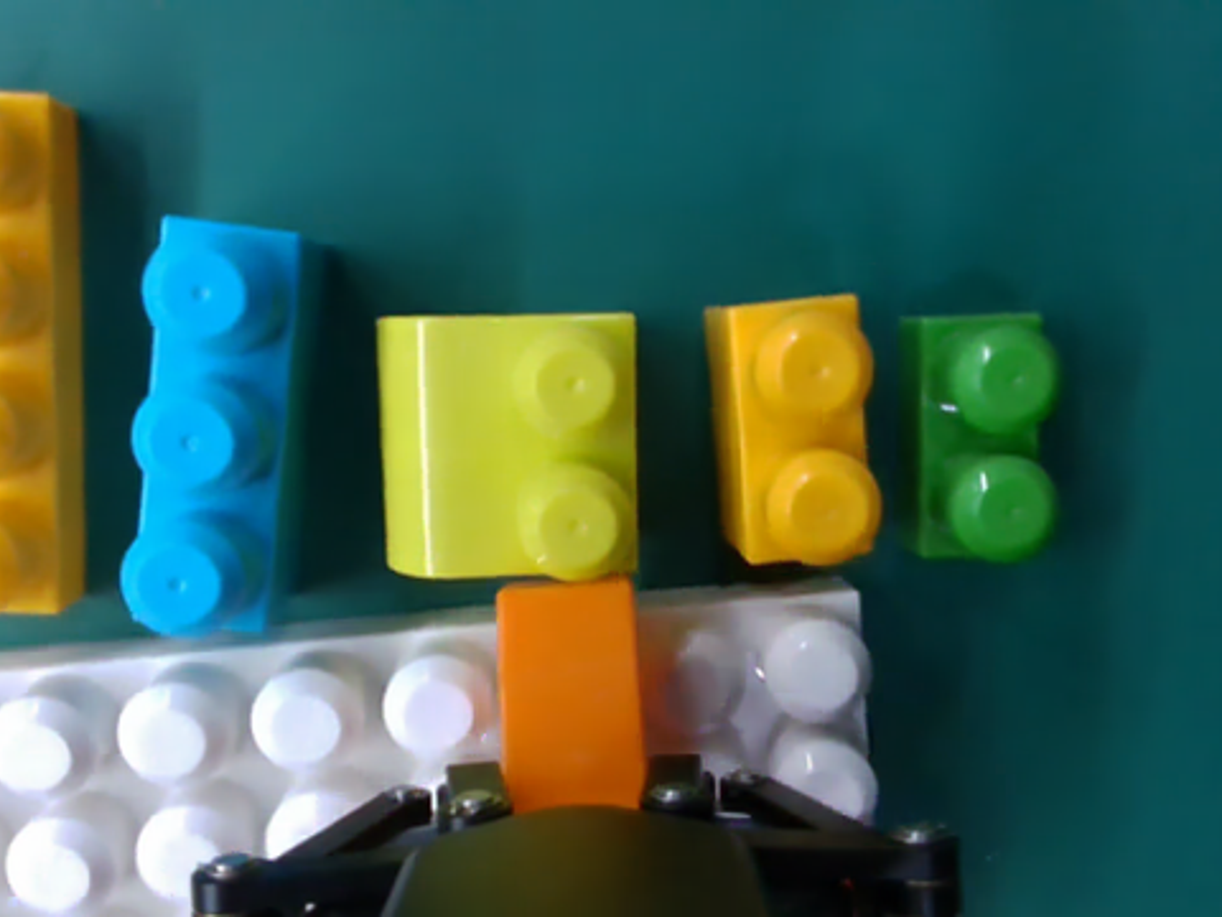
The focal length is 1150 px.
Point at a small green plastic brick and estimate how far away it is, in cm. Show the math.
Position in the image: (976, 360)
Edges: (980, 317), (980, 559)
Size in the image = 559 − 317 = 242 px
Physical size ≈ 6.2 cm
Depth = focal length × physical size / size in the image = 1150 × 6.2 / 242 = 29.5 cm
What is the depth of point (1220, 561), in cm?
32.9
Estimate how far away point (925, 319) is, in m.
0.300
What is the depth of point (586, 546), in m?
0.251
